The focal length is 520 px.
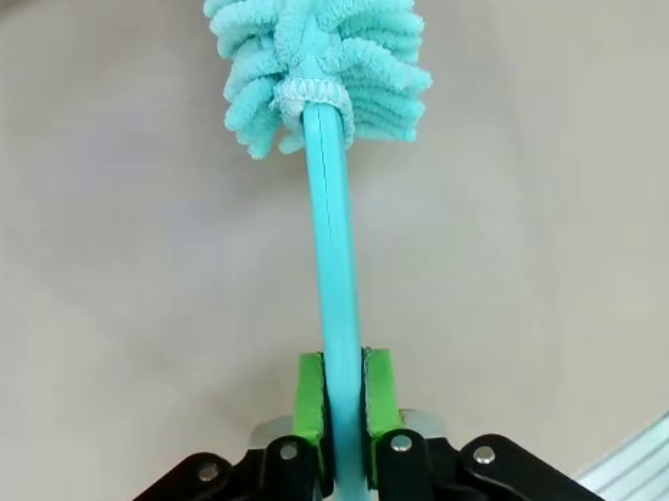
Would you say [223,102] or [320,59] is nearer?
[320,59]

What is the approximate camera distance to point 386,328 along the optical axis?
10.94 inches

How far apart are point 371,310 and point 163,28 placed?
19.9 centimetres

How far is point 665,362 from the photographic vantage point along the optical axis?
0.298m

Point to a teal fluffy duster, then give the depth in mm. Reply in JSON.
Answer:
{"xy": [311, 6], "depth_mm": 123}

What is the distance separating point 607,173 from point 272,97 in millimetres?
249

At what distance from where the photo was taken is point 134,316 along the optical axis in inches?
10.41

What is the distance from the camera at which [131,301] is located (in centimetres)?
26.4

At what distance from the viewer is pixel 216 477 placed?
0.097 metres

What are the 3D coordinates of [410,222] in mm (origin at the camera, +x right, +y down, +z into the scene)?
(42, -15, 281)

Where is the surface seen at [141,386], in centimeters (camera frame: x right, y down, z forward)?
(-10.4, 7.4, 26.4)

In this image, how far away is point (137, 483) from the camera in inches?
10.30

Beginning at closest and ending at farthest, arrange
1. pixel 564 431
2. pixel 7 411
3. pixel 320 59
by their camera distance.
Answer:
pixel 320 59 < pixel 7 411 < pixel 564 431

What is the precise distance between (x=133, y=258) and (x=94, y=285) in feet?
0.090

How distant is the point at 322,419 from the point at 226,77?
212 millimetres

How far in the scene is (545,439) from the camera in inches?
11.31

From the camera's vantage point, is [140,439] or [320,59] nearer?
[320,59]

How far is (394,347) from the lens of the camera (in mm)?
278
